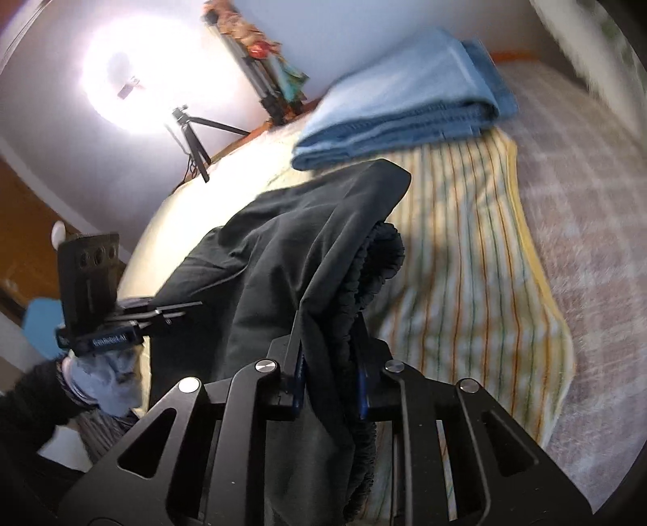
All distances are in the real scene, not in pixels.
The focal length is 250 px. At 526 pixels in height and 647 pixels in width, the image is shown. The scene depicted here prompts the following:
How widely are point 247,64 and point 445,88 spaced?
0.374 m

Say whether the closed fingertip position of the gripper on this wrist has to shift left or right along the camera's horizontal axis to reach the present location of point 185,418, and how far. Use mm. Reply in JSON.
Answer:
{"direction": "left", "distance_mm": 39}

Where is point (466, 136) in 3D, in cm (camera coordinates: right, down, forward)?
(13.9, -11.9, 19.0)

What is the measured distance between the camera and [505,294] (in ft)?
0.390

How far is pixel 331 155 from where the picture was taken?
262 mm

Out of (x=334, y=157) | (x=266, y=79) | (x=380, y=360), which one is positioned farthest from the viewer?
(x=266, y=79)

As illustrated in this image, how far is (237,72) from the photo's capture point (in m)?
0.415

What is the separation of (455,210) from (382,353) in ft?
0.437

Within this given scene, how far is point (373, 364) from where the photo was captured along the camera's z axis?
0.264 ft

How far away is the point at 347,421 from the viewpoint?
8.9cm

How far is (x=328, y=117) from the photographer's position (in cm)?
28.5

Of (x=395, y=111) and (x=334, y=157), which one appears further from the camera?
(x=334, y=157)

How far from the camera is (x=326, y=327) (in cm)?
9.7

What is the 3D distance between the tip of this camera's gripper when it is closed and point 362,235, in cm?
5.5

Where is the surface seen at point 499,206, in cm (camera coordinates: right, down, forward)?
(13.0, -3.9, 14.7)

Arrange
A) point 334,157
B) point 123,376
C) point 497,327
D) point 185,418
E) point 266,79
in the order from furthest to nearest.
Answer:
point 266,79 → point 334,157 → point 123,376 → point 497,327 → point 185,418

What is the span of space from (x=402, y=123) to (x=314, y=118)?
147mm

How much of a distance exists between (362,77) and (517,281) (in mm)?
385

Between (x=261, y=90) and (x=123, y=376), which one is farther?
(x=261, y=90)

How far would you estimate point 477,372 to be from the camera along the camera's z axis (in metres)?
0.106

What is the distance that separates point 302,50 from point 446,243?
47.7 cm

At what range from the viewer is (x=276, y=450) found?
10.1 cm

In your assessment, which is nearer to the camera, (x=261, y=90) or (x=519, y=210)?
(x=519, y=210)

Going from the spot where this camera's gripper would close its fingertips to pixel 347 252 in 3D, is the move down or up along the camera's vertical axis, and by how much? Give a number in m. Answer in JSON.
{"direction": "up", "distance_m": 0.040}

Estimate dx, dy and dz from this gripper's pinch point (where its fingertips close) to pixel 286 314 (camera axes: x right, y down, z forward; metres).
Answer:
(-0.023, -0.004, 0.018)

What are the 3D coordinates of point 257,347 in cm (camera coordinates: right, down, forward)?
(-3.9, 5.3, 14.1)
